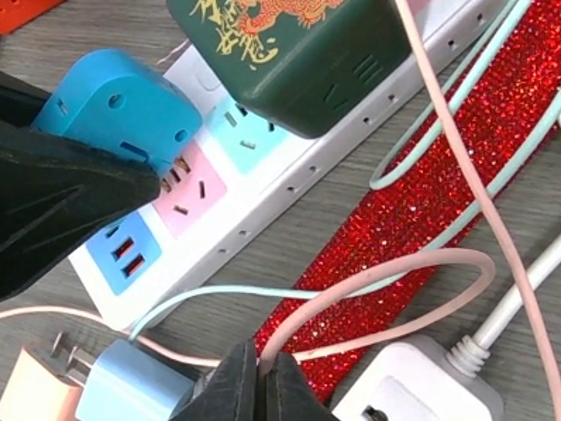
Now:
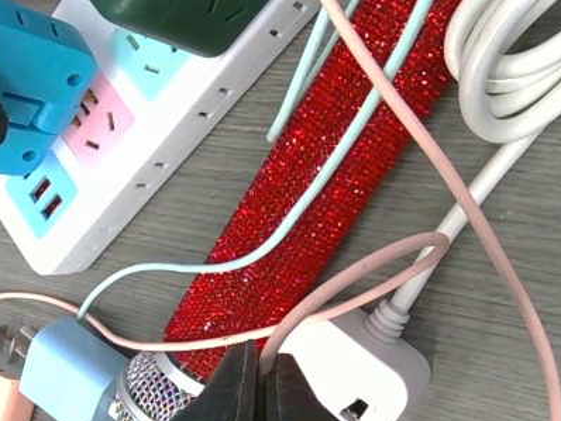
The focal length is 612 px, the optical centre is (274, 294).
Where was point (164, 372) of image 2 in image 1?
hidden
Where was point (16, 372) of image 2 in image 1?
[78, 379]
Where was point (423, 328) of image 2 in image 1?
[500, 367]
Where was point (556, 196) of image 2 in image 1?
out of view
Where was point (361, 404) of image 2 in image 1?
out of view
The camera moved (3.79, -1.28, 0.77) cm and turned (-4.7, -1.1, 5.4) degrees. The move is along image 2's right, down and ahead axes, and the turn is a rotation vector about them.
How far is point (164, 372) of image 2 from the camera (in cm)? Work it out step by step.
In image 1: hidden, so can't triangulate
Depth by eye ~ 23.2 cm
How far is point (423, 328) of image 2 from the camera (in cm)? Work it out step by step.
In image 1: (500, 367)
Lens distortion: small
With the camera's turn undone = (500, 367) rotated by (4.7, 1.1, -5.4) degrees = (516, 295)
Shift in x = 516 - 423 = 93 px
Pixels from centre = 516 - 274 = 242 px
Depth = (focal length * move right - pixels from centre * move ahead) / shift = (612 * 3.79 - 242 * 0.77) / 93 = (2319.48 - 186.34) / 93 = 2133.14 / 93 = 22.9 cm
